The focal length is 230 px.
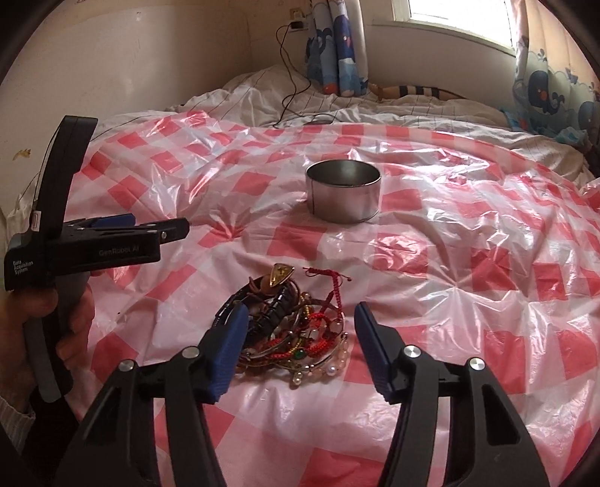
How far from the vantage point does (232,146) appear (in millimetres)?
431

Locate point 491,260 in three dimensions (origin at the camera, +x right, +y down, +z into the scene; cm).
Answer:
(20.4, 1.0, 18.5)

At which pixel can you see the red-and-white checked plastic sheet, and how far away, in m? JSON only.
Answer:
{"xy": [468, 284], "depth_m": 0.182}

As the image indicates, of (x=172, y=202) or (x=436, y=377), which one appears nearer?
(x=436, y=377)

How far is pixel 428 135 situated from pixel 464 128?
21.6 cm

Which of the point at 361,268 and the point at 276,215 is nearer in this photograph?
the point at 361,268

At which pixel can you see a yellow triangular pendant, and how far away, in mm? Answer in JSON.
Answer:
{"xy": [281, 272], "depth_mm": 170}

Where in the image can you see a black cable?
[295,93]

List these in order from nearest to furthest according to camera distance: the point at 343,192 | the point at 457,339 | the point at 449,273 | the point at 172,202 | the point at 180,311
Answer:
the point at 457,339 < the point at 180,311 < the point at 449,273 < the point at 343,192 < the point at 172,202

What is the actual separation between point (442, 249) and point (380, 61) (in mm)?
1005

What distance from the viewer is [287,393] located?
0.13 metres

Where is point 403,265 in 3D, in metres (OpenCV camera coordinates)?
(0.096, 0.013, 0.202)

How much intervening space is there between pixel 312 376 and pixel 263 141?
469mm

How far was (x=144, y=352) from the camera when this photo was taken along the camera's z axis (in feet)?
0.47

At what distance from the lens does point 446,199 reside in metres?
0.27

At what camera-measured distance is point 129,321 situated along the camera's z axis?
15.9 centimetres

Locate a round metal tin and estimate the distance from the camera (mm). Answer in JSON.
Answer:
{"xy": [343, 195], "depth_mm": 254}

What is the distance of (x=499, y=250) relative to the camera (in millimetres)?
188

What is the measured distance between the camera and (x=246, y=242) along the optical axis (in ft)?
0.82

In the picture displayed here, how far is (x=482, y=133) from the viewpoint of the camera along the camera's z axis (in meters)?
0.45

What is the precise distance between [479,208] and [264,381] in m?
0.33
